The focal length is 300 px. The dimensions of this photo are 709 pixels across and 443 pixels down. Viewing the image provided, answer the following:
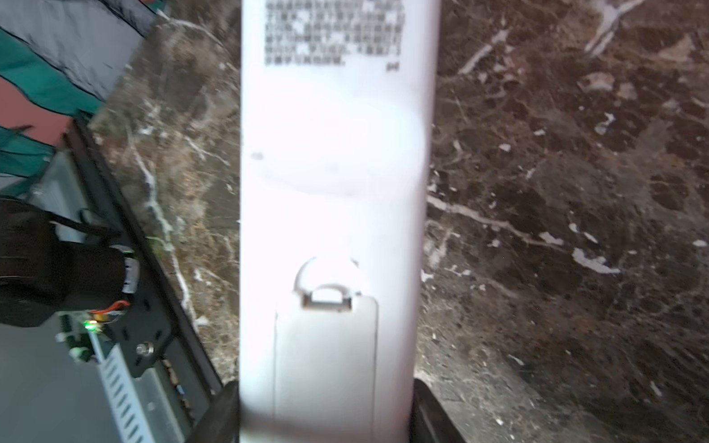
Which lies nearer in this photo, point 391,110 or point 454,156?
point 391,110

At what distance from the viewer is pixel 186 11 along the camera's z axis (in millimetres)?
378

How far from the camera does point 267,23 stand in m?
0.069

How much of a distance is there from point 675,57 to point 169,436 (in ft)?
1.448

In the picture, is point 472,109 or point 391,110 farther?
point 472,109

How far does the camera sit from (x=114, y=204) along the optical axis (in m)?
0.350

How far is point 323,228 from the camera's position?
0.072 meters

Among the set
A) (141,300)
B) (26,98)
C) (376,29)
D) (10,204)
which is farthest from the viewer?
(26,98)

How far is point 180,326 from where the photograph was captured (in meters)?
0.278

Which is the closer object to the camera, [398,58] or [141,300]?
[398,58]

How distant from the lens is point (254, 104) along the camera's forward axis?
70 mm

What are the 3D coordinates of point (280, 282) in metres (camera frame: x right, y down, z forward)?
(-0.018, 0.014, 0.072)

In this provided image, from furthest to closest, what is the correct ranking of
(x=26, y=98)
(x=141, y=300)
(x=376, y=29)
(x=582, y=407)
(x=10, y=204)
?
(x=26, y=98) → (x=141, y=300) → (x=10, y=204) → (x=582, y=407) → (x=376, y=29)

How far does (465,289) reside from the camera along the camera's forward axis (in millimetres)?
202

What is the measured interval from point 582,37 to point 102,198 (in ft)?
1.669

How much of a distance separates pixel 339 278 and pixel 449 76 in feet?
0.692

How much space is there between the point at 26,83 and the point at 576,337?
671 mm

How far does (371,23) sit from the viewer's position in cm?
7.0

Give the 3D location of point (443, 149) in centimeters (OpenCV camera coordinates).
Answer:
(6.2, -4.8, 22.5)

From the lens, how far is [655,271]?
17.4 centimetres

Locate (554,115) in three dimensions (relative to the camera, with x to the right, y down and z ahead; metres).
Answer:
(0.124, -0.062, 0.206)

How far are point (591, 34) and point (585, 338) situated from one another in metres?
0.173

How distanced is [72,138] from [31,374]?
321mm
